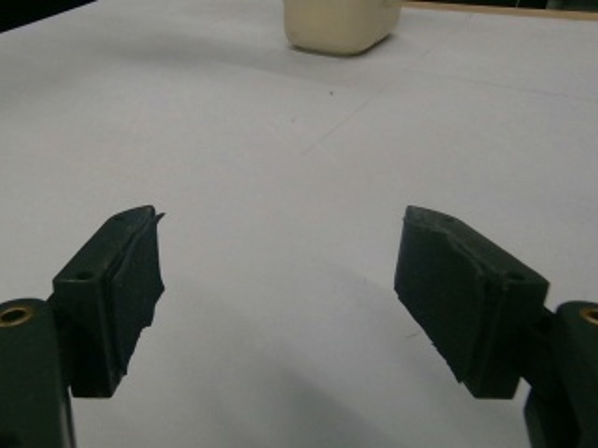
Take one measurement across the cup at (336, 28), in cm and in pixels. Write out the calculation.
Real size: about 9.1 cm
Edge pixels: (284, 28), (395, 28)
Size in the image = 395 - 284 = 111 px
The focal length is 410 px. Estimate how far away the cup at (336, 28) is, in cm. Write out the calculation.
Depth = focal length * real size / size in the image = 410 * 9.1 / 111 = 33.6 cm
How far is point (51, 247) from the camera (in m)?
0.193
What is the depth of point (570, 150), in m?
0.204
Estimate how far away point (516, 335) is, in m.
0.071
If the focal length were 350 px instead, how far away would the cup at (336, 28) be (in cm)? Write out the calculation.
Depth = focal length * real size / size in the image = 350 * 9.1 / 111 = 28.7 cm
